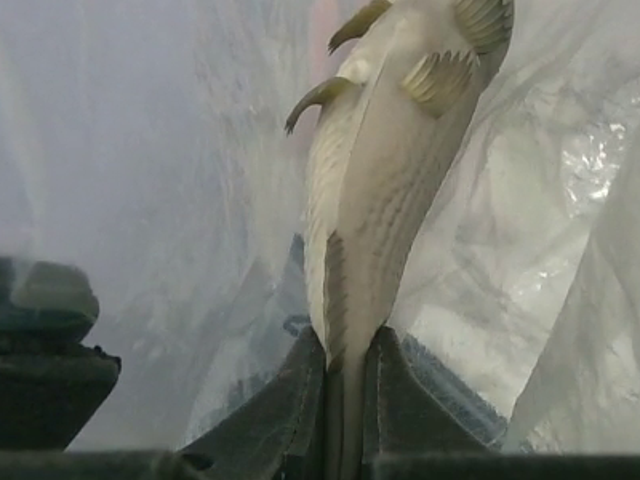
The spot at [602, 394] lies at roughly 0.30 metres from the camera.
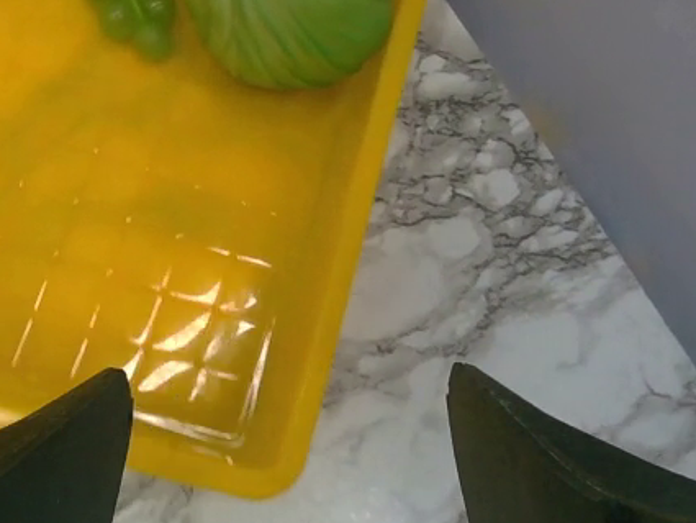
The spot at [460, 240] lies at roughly 0.36 metres from the camera.
